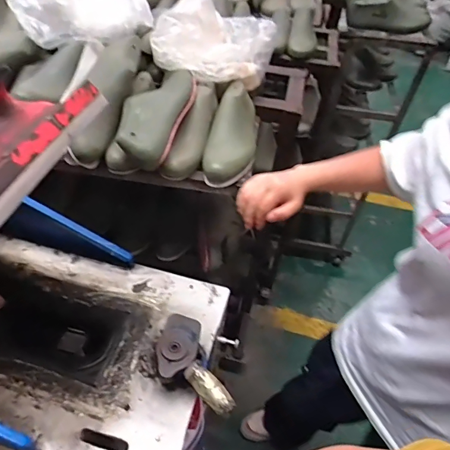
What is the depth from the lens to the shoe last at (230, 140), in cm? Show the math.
Opposite edges: (242, 82), (210, 186)
Actual size across the line of sight: about 21.2 cm
Apparent size = sqrt((242 - 210)^2 + (186 - 82)^2) = 109 px
Focal length: about 410 px
Depth = focal length * actual size / apparent size = 410 * 21.2 / 109 = 79.7 cm
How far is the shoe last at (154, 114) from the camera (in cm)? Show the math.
Opposite edges: (184, 70), (137, 168)
Actual size across the line of sight: about 20.5 cm
Apparent size = sqrt((184 - 137)^2 + (168 - 70)^2) = 109 px
Depth = focal length * actual size / apparent size = 410 * 20.5 / 109 = 77.1 cm
